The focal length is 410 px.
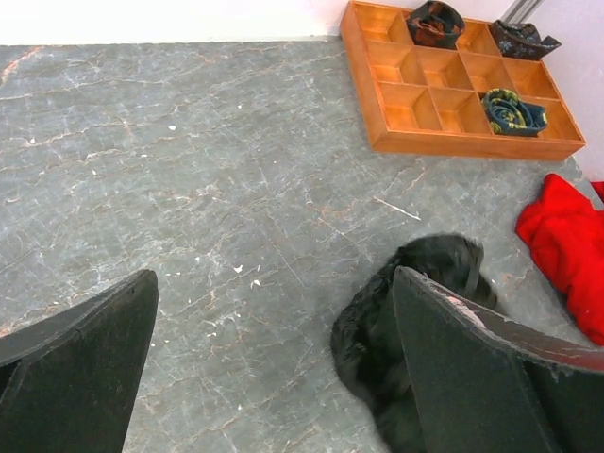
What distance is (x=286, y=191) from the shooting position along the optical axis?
507 mm

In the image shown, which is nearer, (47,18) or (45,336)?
(45,336)

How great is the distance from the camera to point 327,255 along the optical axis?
48.5cm

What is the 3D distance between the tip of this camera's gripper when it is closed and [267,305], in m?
0.297

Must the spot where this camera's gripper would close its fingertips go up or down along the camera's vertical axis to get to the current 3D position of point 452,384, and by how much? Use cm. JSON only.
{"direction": "down", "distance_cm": 1.9}

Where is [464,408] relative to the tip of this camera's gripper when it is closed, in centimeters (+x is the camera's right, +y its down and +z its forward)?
(4.8, 2.3, -5.4)

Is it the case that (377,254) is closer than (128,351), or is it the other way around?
(128,351)

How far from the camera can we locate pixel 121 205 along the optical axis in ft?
1.439

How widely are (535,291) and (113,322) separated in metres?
0.572

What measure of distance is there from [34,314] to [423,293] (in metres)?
0.384

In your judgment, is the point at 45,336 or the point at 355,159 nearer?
the point at 45,336

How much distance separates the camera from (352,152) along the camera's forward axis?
22.28 inches

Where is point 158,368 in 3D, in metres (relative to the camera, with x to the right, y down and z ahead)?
(-0.137, 0.135, 0.379)

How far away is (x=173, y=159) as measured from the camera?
0.482 metres

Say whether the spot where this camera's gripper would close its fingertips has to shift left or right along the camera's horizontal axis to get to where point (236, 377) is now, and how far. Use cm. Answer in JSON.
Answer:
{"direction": "left", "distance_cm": 5.4}

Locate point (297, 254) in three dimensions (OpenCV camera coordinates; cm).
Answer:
(-0.6, 3.2, 47.4)

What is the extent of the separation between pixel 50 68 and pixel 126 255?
273 mm

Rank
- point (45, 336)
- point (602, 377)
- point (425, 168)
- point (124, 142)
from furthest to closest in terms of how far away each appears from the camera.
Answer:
point (425, 168)
point (124, 142)
point (45, 336)
point (602, 377)

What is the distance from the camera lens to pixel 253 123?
54.1 centimetres

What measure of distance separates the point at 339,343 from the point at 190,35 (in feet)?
1.531

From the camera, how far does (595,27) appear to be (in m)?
0.677

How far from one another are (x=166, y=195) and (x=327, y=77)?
1.026 ft

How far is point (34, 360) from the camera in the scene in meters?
0.072

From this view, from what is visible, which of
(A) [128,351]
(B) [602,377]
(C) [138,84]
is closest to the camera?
(B) [602,377]

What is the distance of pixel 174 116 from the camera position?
510mm

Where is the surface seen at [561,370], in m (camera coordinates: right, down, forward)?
(0.039, 0.022, 0.064)

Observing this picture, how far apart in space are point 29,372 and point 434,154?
602 millimetres
